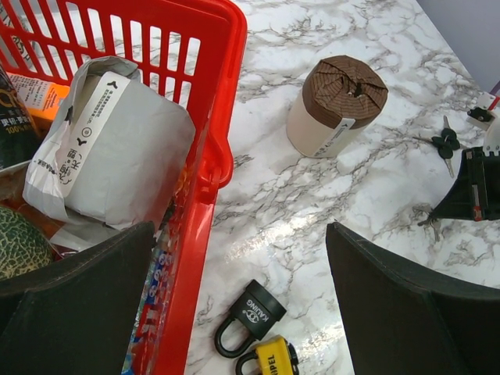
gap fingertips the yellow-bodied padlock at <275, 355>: 26.0 centimetres
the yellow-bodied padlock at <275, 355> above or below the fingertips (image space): below
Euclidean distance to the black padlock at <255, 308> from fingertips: 24.3 centimetres
